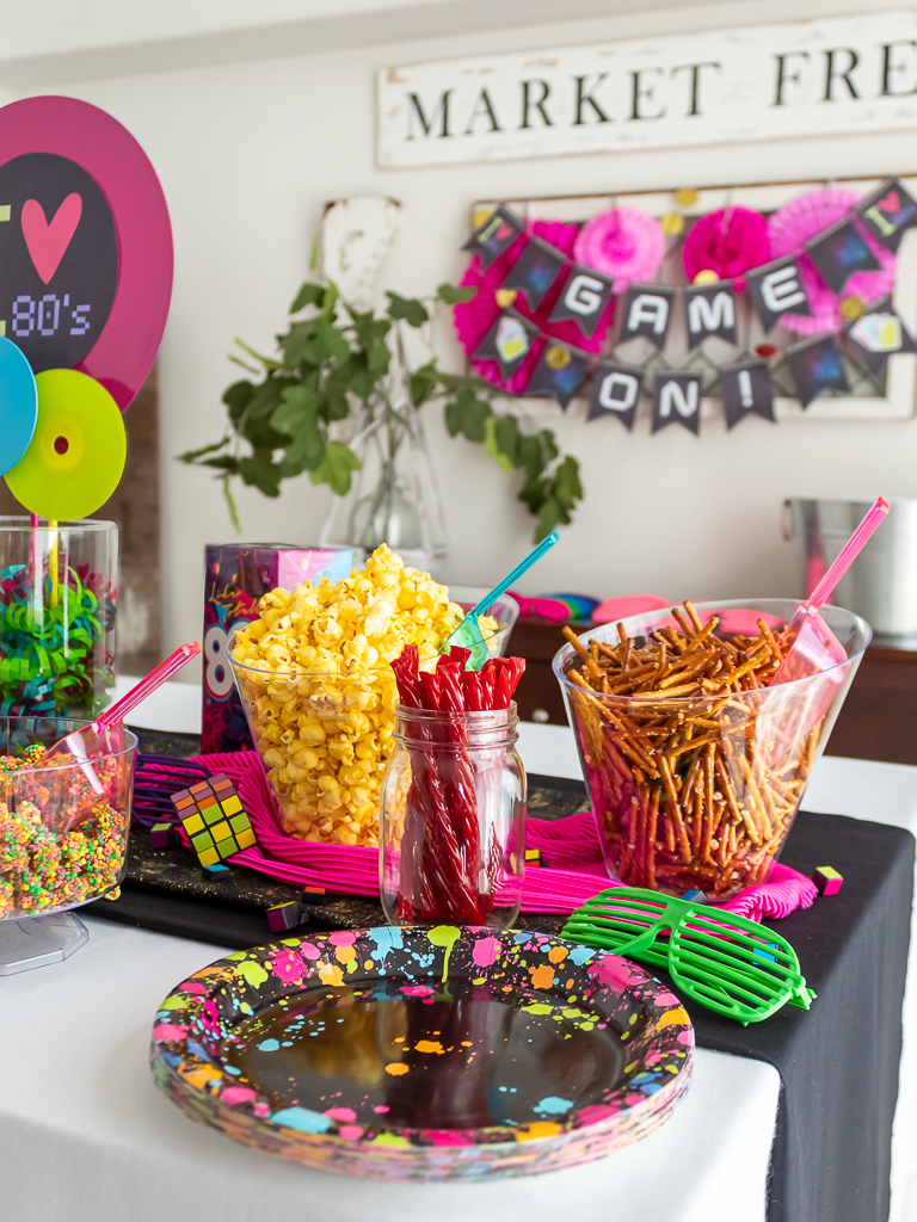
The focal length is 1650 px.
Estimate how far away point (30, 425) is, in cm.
105.8
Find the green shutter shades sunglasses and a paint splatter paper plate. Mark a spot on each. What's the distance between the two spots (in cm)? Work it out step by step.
Green shutter shades sunglasses: at (696, 951), depth ~ 84.5 cm
Paint splatter paper plate: at (425, 1050), depth ~ 76.1 cm
Offset in the image plane ~ 14.0 cm
Depth offset = 84.5 - 76.1 = 8.4 cm
Straight-line distance = sqrt(offset in the image plane**2 + depth offset**2) = sqrt(14.0**2 + 8.4**2) = 16.3 cm
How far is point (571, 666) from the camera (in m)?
0.98
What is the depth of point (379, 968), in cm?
82.6
